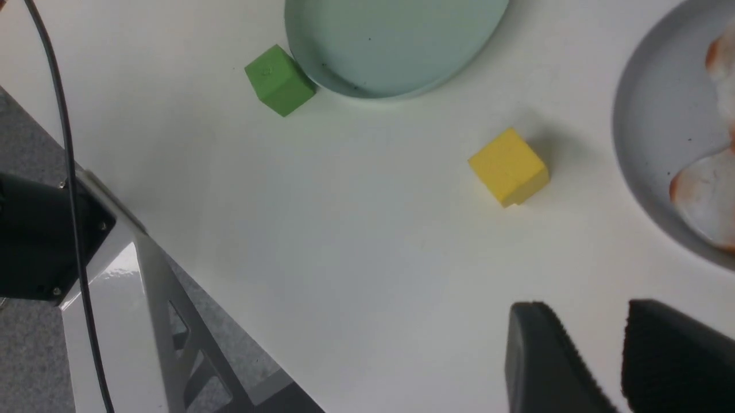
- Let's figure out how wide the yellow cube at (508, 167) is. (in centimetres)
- roughly 3.5 cm
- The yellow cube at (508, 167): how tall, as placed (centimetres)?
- roughly 3.5 cm
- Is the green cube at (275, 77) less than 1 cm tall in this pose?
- no
